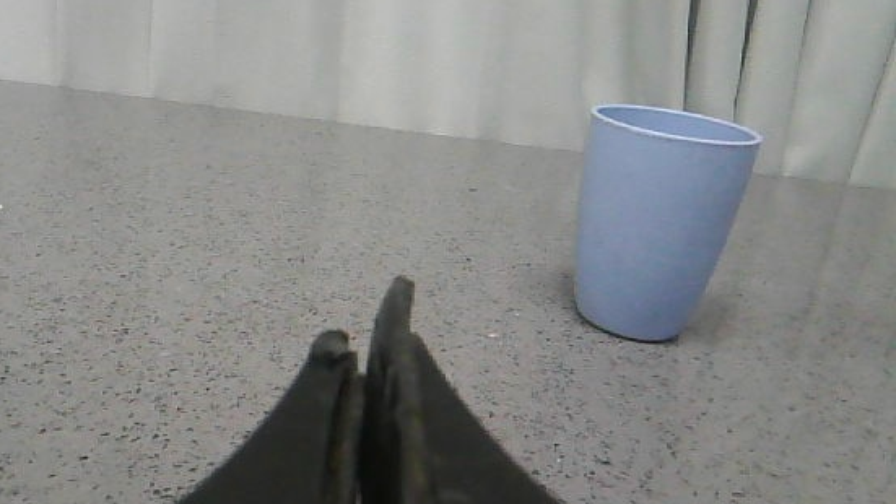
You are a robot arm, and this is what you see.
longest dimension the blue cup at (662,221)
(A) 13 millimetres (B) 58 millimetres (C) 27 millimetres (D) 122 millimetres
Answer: (D) 122 millimetres
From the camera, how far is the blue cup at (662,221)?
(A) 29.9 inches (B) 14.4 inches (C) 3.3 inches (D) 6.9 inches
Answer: (B) 14.4 inches
